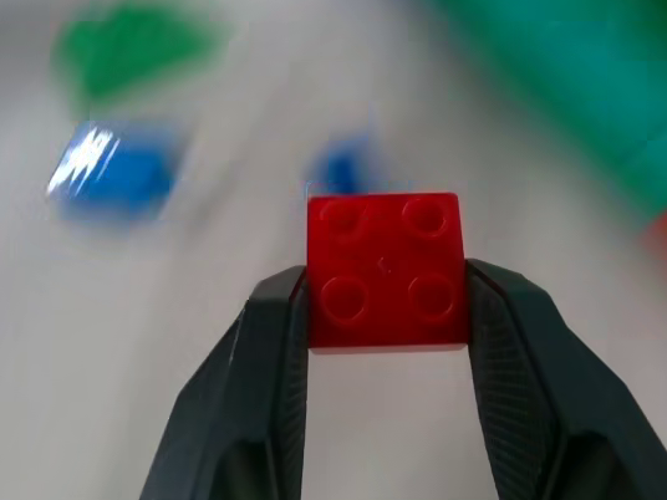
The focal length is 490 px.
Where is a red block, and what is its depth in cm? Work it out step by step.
Pixel: (383, 271)
Opposite edges: (307, 272), (464, 269)
Size in the image = sqrt((464 - 307)**2 + (272 - 269)**2) = 157 px
Actual size ~ 2.9 cm
Depth = focal length * actual size / size in the image = 490 * 2.9 / 157 = 9.1 cm
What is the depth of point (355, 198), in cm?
9.9
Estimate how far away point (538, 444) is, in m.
0.06
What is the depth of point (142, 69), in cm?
18.6
